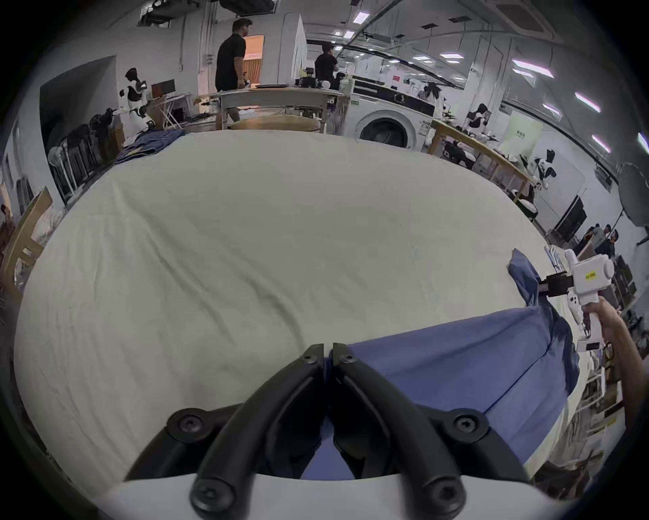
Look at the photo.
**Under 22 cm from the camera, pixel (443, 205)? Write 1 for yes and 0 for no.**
0

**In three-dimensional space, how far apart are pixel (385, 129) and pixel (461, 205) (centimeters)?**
93.1

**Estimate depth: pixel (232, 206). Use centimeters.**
28.4

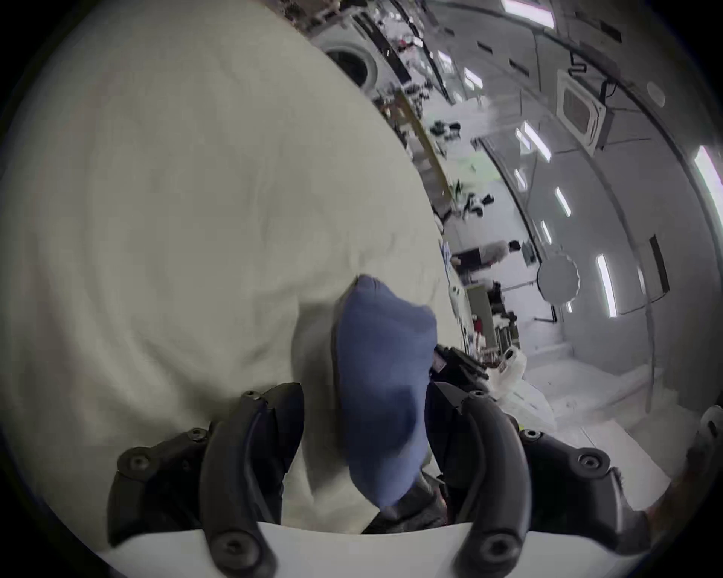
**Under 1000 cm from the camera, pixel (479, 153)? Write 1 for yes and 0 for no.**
1

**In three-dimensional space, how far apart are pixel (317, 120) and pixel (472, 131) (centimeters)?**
731.7

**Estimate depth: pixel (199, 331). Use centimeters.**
7.5

